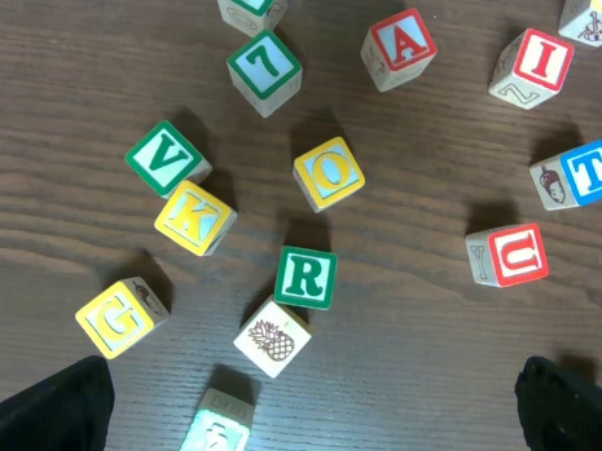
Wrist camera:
Question: Let me know whether the yellow-edged block seen at (329, 176) exceeds 1 cm in width.
Answer: yes

Question: Work out how far the yellow-edged block seen at (329, 176) is from the camera's viewpoint. (Unit: cm) Round it. Digits only.
Answer: 22

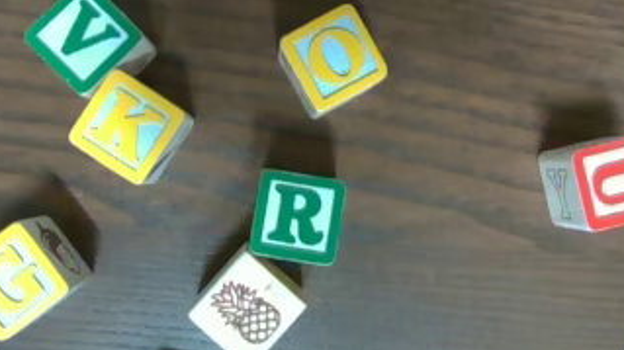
Question: Work out how far the pineapple block seen at (251, 306) is from the camera's viewpoint. (Unit: cm) Round it. Digits only.
Answer: 22

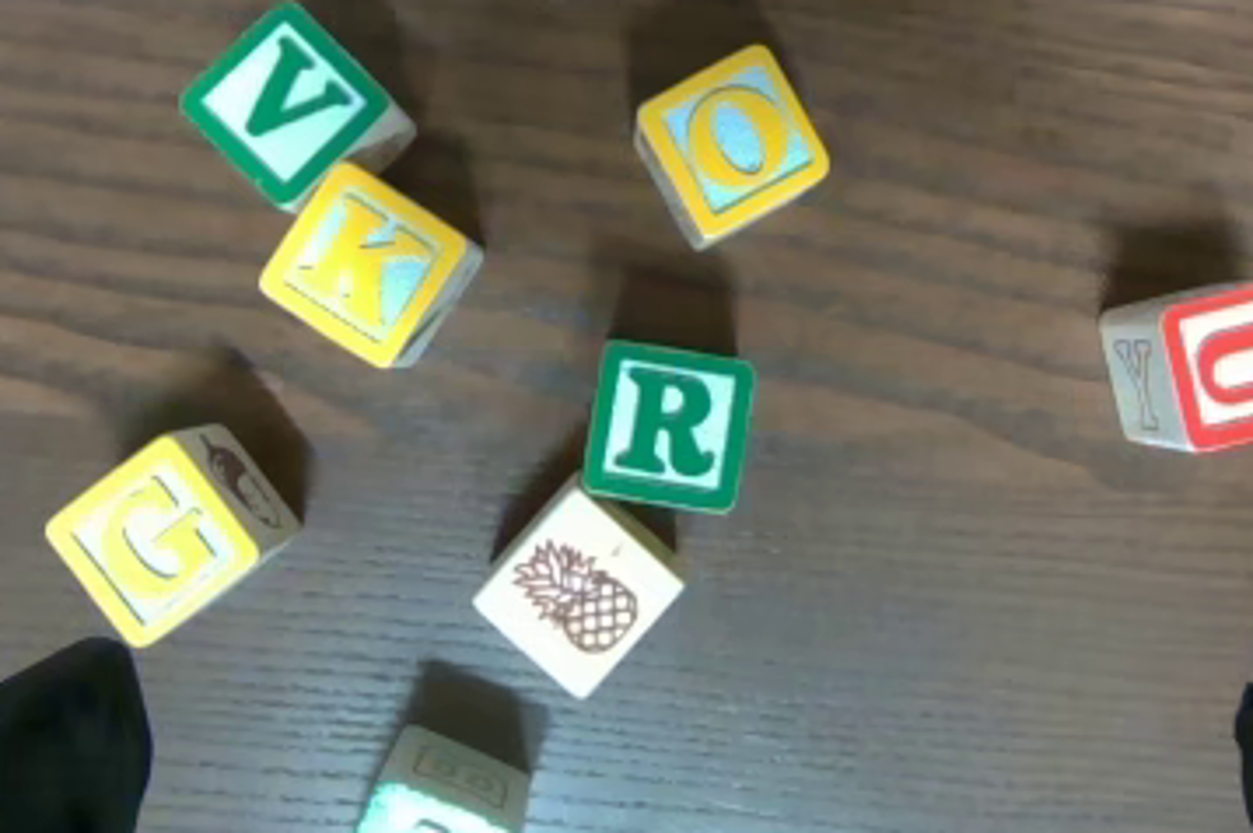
Question: Work out how far the pineapple block seen at (586, 582) is from the camera's viewpoint. (Unit: cm) Round it. Digits only.
Answer: 22

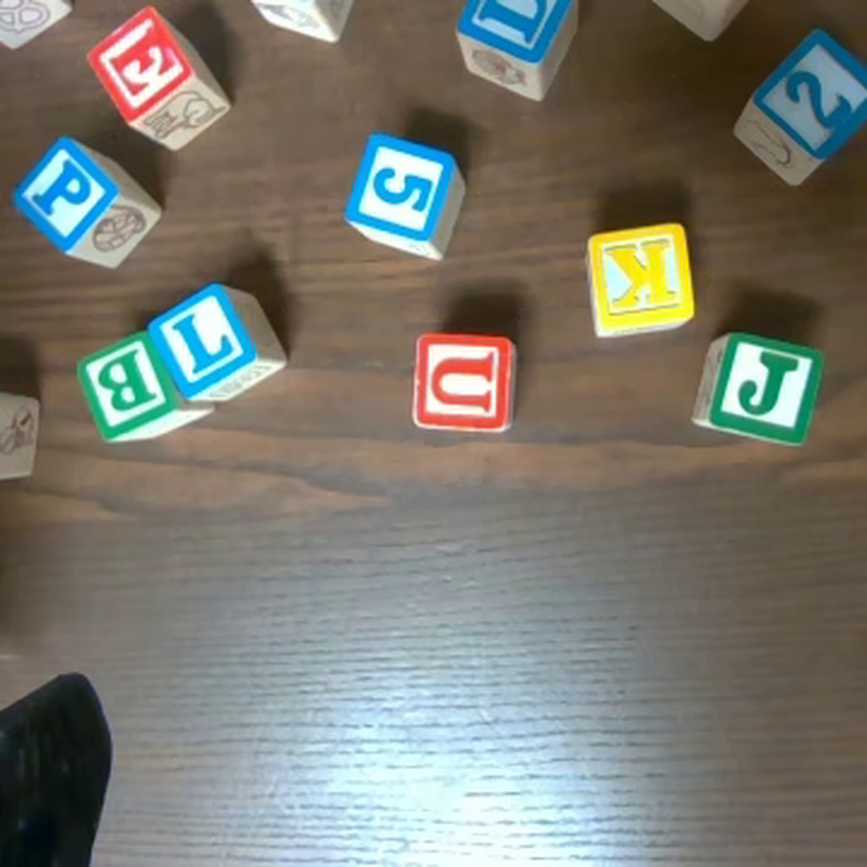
Question: Work out how far the yellow cube seen at (639, 256) is from the camera's viewpoint. (Unit: cm) Round it. Digits only.
Answer: 24

